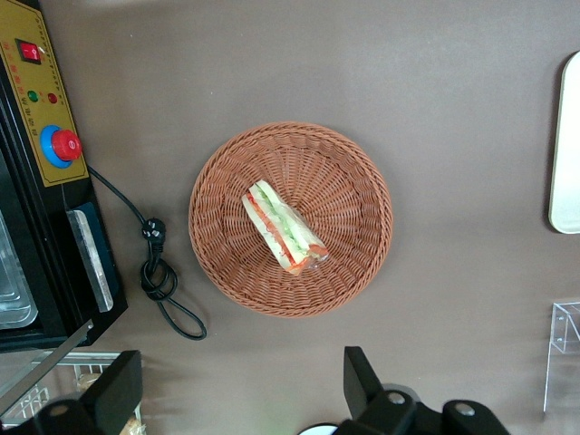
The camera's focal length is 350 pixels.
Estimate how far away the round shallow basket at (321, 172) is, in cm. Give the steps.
True size ~ 29.0 cm
Edges: (189, 219), (391, 219)
Apparent size = 391 - 189 = 202 px
Distance from the camera = focal length * true size / apparent size = 350 * 29.0 / 202 = 50.2 cm
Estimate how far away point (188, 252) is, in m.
0.583
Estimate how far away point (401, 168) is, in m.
0.532
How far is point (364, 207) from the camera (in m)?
0.535
